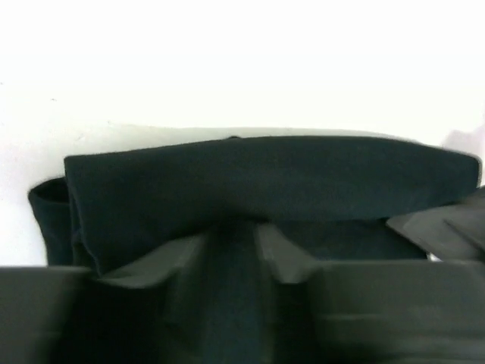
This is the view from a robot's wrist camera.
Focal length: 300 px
**The t-shirt @ (265,179) — how far ahead of the fingertips along the approach axis, in inches? Leave out the unit.**
0.7

**Which direction and how far sideways to align the fingertips with the t-shirt @ (265,179), in inches?**
right: 0.7

